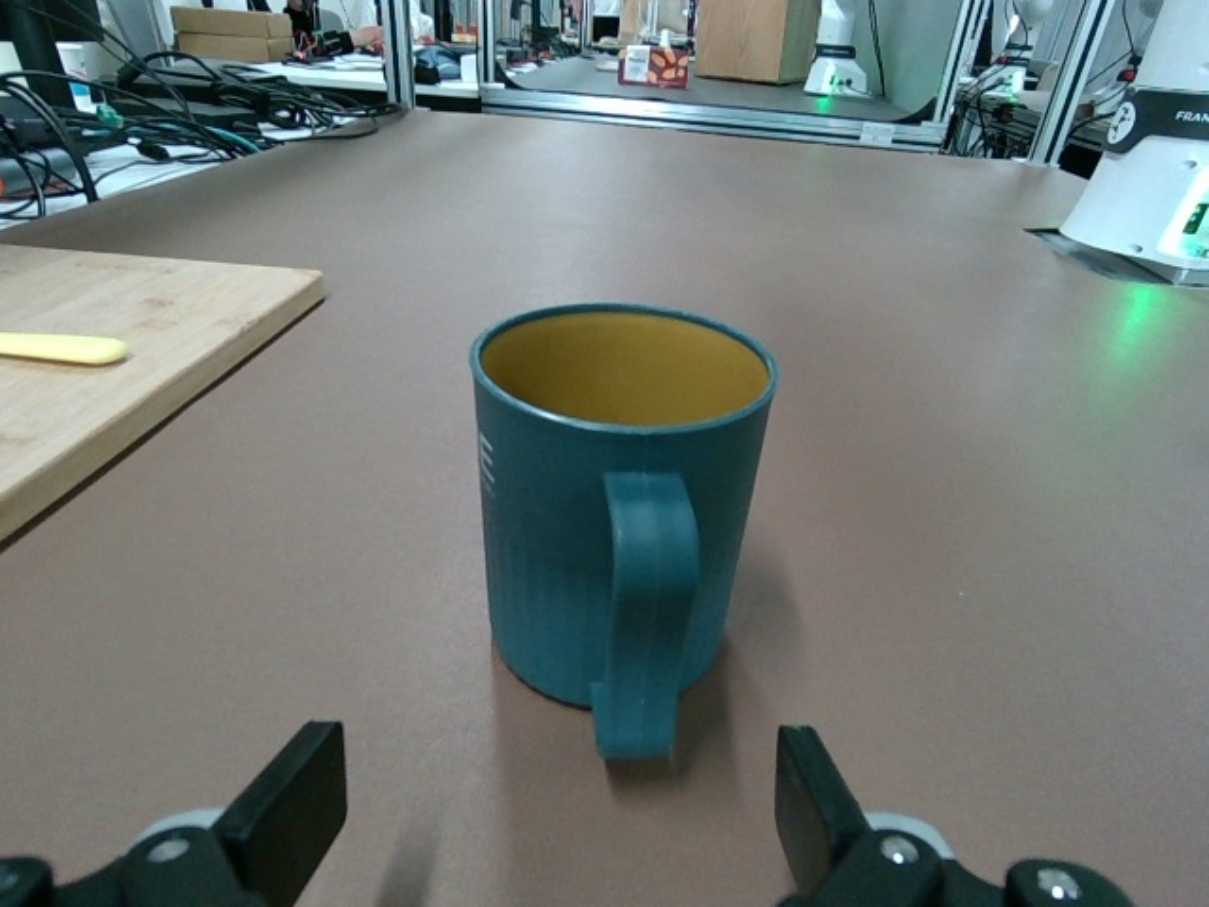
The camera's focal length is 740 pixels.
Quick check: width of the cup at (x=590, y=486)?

Approx. 7.0cm.

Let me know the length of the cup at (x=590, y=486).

Approx. 11.7cm.

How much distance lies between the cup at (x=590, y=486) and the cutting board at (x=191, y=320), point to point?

Approx. 33.4cm.

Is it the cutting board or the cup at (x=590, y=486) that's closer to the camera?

The cup.

